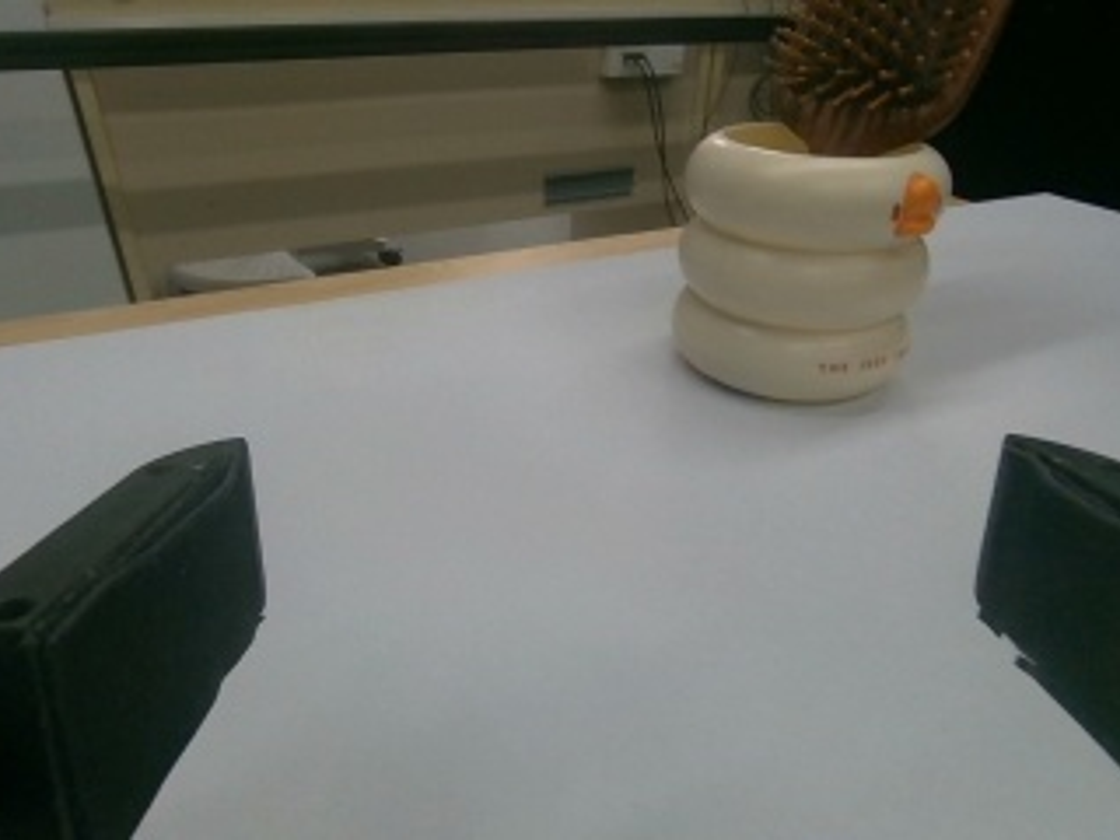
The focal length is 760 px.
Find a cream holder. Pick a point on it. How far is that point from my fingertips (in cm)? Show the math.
Where the fingertips would meet: pixel (606, 463), depth ≈ 11.2 cm
Cream holder: pixel (799, 239), depth ≈ 27.8 cm
Ahead = object depth - fingertip depth = 27.8 - 11.2 = 16.6 cm
Right of the fingertips ≈ 8.7 cm
Down from the fingertips ≈ -7.2 cm
Distance = sqrt(ahead^2 + right^2 + down^2) = sqrt(16.6^2 + 8.7^2 + (-7.2)^2) = 20.1 cm
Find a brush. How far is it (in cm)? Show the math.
Position in the image: (876, 61)
Edges: (775, 78), (978, 78)
Size in the image = 978 - 775 = 203 px
Real size ≈ 7.4 cm
Depth = focal length * real size / size in the image = 760 * 7.4 / 203 = 27.7 cm
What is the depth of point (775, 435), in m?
0.292
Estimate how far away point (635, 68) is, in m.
1.498
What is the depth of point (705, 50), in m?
1.536
